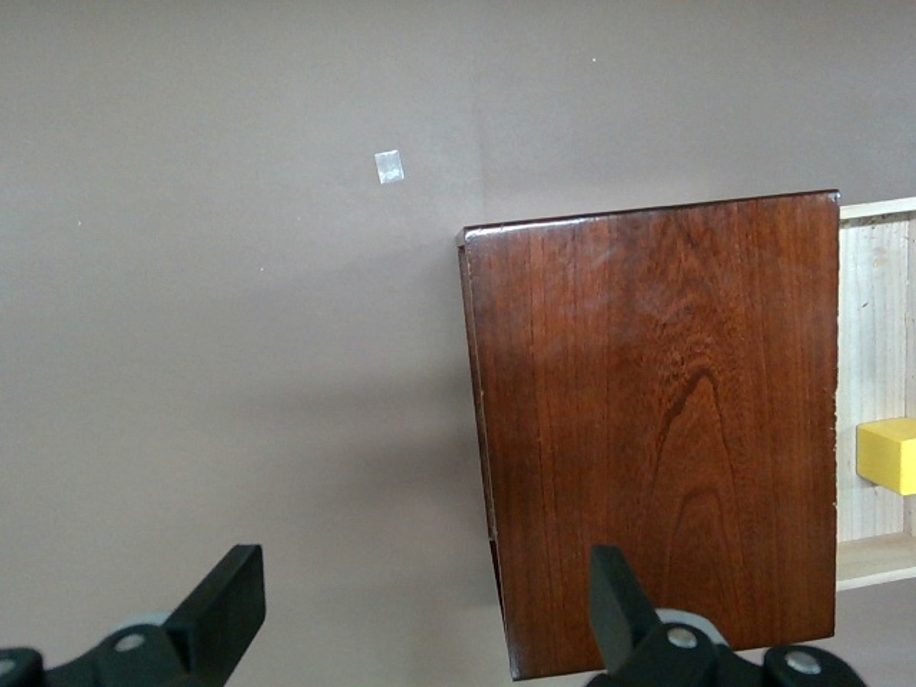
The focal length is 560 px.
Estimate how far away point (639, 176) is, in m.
0.565
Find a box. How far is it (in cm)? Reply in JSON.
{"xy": [657, 428], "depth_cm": 39.2}
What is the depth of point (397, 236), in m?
0.563
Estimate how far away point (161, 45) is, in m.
0.523
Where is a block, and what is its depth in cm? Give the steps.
Position in the image: (888, 455)
Endpoints: (885, 420), (885, 487)
Apparent size = 487 − 420 = 67 px
Physical size ≈ 5.9 cm
Depth = focal length × physical size ÷ apparent size = 560 × 5.9 ÷ 67 = 49.3 cm
